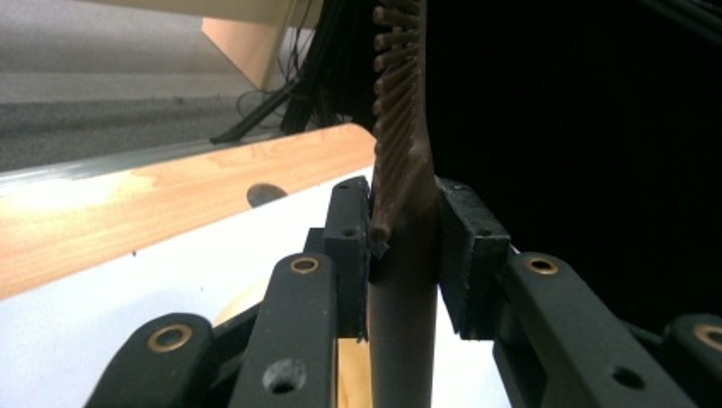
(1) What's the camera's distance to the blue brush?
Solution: not in the image
(2) Depth reading at the dark brush?
Solution: 9.2 cm
